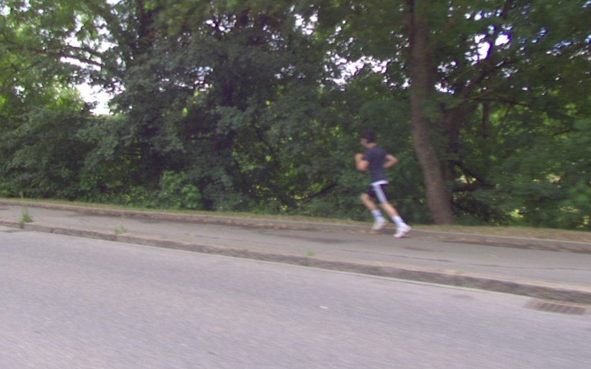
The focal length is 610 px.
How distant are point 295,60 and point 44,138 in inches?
340

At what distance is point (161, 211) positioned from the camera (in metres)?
13.6

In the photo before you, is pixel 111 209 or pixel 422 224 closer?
pixel 422 224

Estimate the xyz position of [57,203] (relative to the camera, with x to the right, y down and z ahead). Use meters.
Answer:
(-6.51, 0.52, 15.99)

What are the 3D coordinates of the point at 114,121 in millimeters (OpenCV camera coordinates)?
(-4728, -1583, 15399)

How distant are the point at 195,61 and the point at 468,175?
6.83 metres

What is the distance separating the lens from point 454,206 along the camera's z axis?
12.0m

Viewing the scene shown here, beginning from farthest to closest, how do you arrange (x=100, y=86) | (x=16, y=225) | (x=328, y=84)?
(x=100, y=86) → (x=328, y=84) → (x=16, y=225)

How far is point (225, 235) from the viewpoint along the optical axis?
10.1 m

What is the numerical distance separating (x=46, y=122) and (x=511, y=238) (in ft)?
40.4

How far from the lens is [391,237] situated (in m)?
9.82

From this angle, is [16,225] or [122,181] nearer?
[16,225]

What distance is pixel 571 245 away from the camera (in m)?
8.74

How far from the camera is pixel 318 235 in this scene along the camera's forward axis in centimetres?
1001

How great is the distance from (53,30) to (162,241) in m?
9.04

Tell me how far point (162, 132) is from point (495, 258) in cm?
1135

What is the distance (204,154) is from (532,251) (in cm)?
1043

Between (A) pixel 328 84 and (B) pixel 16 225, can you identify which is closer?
(B) pixel 16 225

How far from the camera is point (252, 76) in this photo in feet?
52.1

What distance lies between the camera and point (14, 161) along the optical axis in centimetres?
1647

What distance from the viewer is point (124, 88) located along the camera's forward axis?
16999 mm

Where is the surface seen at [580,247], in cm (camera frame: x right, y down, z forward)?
(366, 79, 859)

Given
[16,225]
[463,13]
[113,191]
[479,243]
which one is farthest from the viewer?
[113,191]
